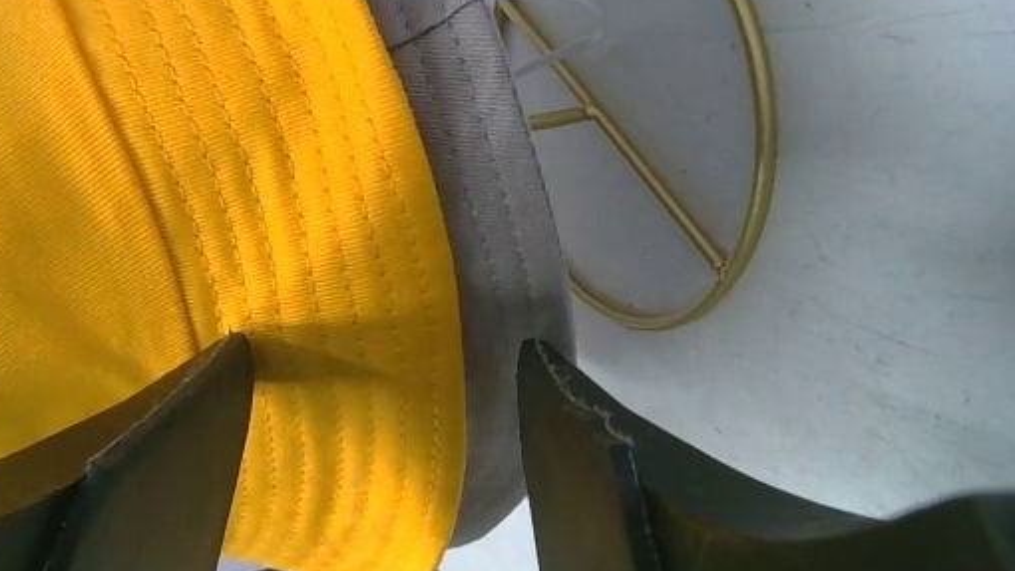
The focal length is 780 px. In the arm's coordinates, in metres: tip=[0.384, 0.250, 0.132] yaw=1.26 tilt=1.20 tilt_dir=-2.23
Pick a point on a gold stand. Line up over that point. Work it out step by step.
Gold stand: pixel (727, 267)
Going straight down, the gripper lands at: (383, 357)
Gap right in the image ~ -0.028 m (measured parallel to the ground, though from here the point appears right of the landing spot)
Gap up in the image ~ -0.022 m (measured parallel to the ground, though from here the point appears above the landing spot)
Image right, in the arm's axes = (cos(yaw), sin(yaw)) = (cos(1.26), sin(1.26)) = (0.306, 0.952)
Image up, in the arm's axes = (-sin(yaw), cos(yaw)) = (-0.952, 0.306)
Move = gap right * image right + gap up * image up = -0.028 * (0.306, 0.952) + (-0.022) * (-0.952, 0.306) = (0.012, -0.033) m
Target = tip + move = (0.384, 0.250) + (0.012, -0.033) = (0.396, 0.217) m
Distance to move = sqrt(0.012**2 + (-0.033)**2) = 0.035 m
Lined up already (within 0.02 m)? 0.035 >= 0.02, so no
